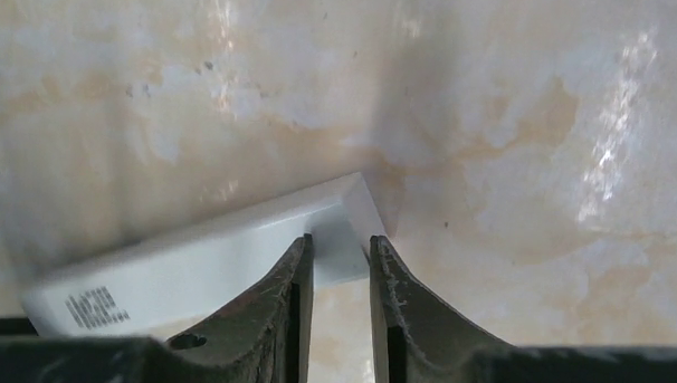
depth diff the spot at (17, 226) - the spot at (269, 124):
5.4 cm
the spot at (603, 163) distance to camera:
14.1 cm
viewer distance to the spot at (394, 164):
16.0 cm
